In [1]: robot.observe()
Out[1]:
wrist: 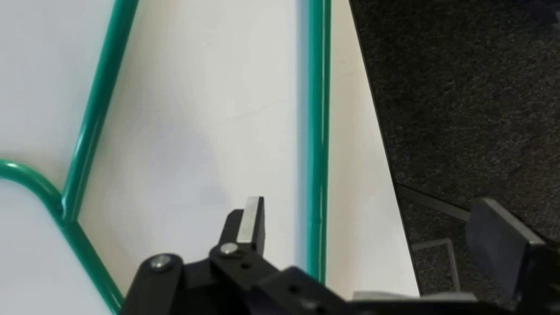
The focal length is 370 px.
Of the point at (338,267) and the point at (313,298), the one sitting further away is the point at (338,267).
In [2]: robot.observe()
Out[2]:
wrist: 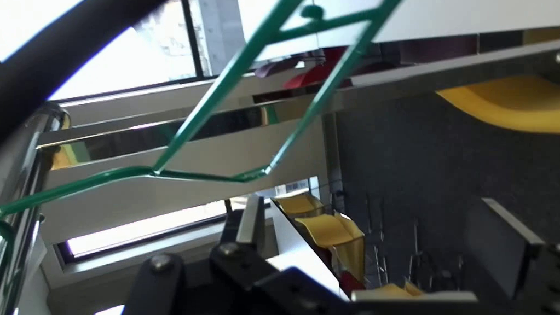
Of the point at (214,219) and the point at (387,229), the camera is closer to the point at (387,229).
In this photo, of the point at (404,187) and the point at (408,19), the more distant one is the point at (404,187).
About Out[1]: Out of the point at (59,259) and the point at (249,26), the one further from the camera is the point at (59,259).
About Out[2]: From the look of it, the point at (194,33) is three thousand four hundred forty-three millimetres from the camera.
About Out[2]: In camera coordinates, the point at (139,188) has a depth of three thousand two hundred fifty millimetres.
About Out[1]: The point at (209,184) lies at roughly one hundred seventy-nine millimetres from the camera.
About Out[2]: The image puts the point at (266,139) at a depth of three thousand five hundred nineteen millimetres.
